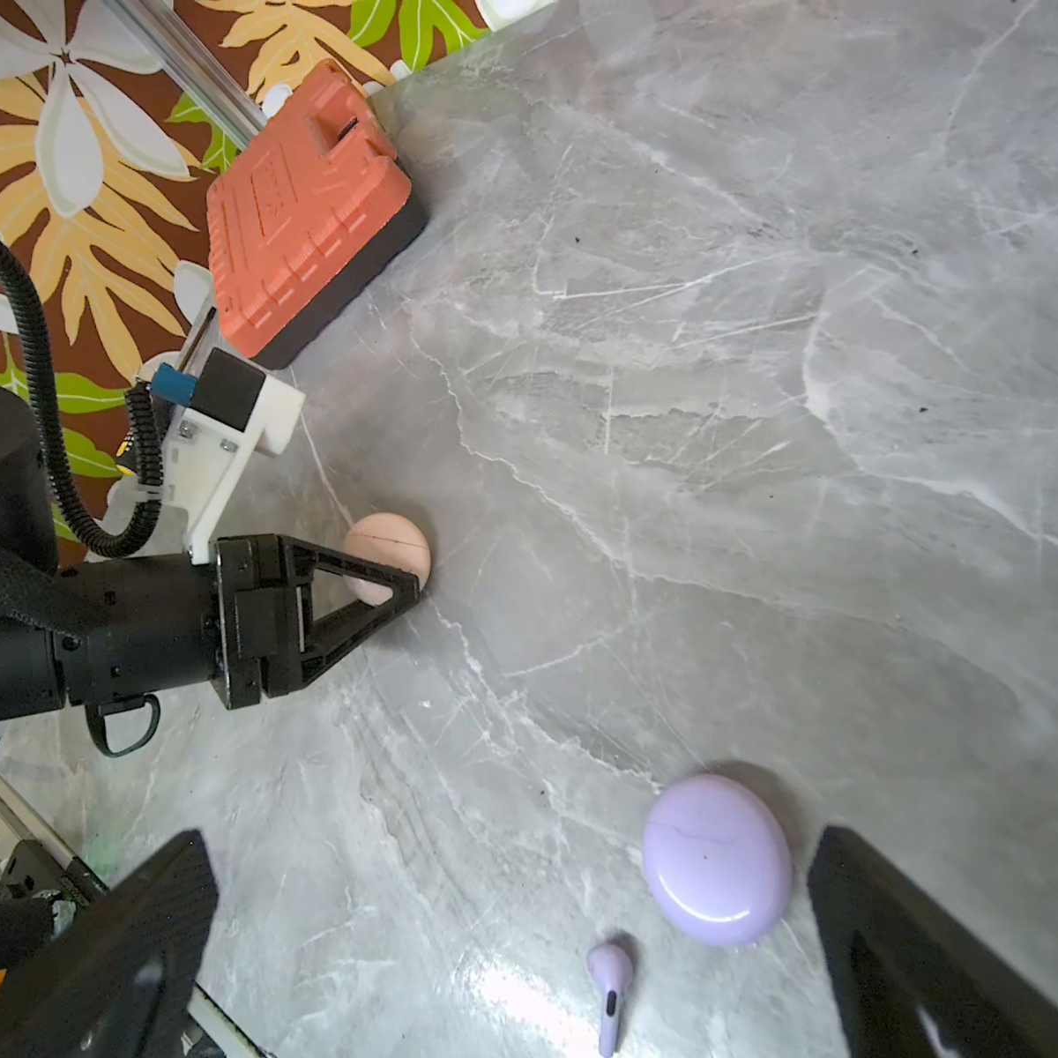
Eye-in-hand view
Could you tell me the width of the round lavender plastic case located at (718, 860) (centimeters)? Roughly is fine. Looks like 5 cm.
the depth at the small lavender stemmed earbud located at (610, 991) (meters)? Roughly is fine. 0.21 m.
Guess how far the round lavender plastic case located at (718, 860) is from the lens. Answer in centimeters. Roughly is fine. Roughly 20 cm.
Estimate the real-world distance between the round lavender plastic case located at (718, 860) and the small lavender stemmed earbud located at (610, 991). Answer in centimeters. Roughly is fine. Approximately 6 cm.
